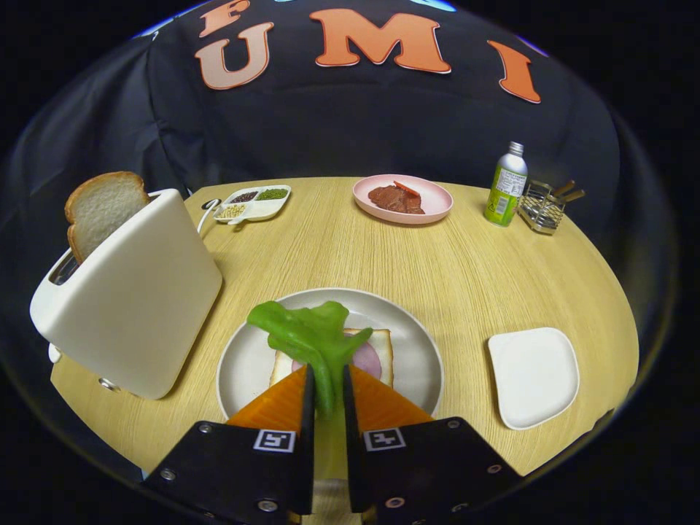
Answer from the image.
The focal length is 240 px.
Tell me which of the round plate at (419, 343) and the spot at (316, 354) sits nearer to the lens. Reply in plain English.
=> The spot at (316, 354), it seems.
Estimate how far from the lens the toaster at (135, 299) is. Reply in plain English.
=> Depth: 0.138 m.
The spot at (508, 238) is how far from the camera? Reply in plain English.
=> Around 0.396 m.
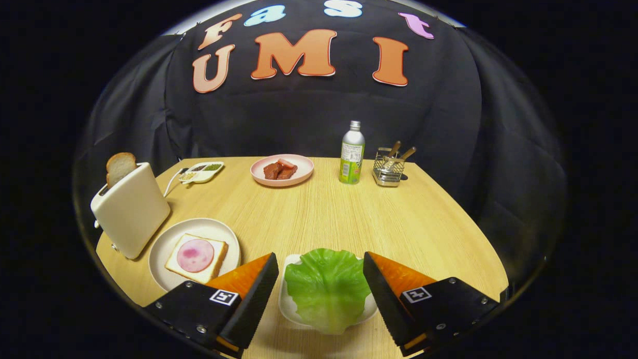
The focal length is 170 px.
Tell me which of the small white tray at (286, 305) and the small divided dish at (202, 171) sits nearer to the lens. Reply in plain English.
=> The small white tray, it seems.
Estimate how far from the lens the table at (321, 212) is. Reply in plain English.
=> Depth: 0.381 m.
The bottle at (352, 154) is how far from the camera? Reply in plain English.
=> Around 0.459 m.
